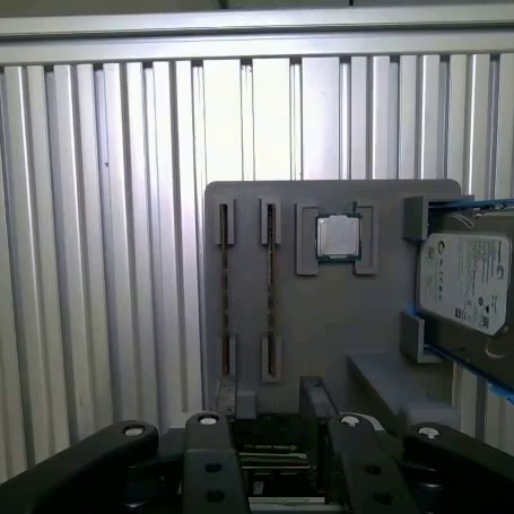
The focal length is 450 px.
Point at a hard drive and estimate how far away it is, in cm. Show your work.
Position in the image: (499, 315)
Opposite edges: (495, 381), (501, 208)
Size in the image = √((501 − 495)² + (381 − 208)²) = 173 px
Actual size ≈ 10.0 cm
Depth = focal length × actual size / size in the image = 450 × 10.0 / 173 = 26.0 cm
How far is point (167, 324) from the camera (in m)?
0.38
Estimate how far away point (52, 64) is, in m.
0.35
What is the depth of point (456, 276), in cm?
29.4
